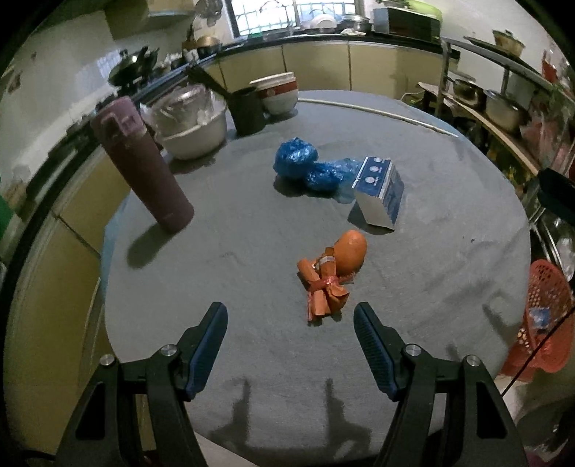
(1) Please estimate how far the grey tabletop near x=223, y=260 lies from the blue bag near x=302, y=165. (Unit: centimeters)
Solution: about 16.9 centimetres
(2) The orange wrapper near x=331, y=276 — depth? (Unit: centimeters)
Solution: about 22.4 centimetres
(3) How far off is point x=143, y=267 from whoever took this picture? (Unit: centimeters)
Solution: about 30.1 centimetres
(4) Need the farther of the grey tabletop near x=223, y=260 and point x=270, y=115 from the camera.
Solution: point x=270, y=115
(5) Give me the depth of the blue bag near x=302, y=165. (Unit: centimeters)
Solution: about 31.1 centimetres
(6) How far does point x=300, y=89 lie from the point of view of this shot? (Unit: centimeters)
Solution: about 131.1 centimetres
